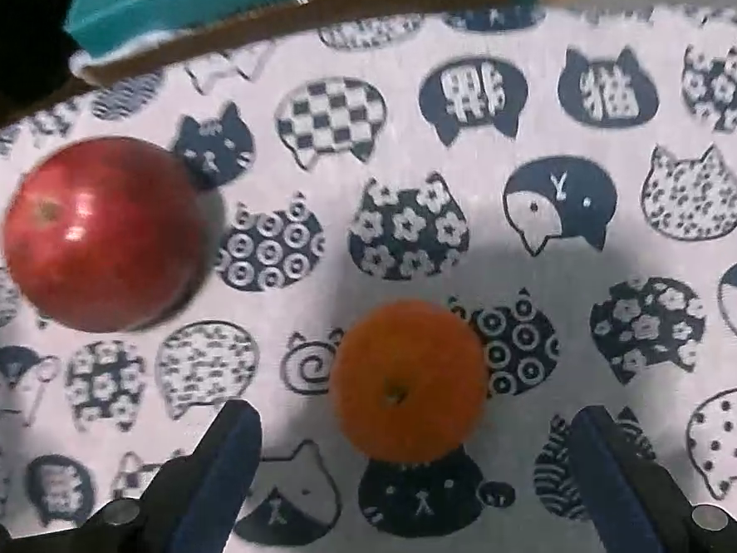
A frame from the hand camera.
gripper opening for the orange at pixel (411, 367) (mm)	42
measured depth of the red apple at pixel (106, 225) (mm)	132
viewer distance to the cat-print cloth (mm)	158
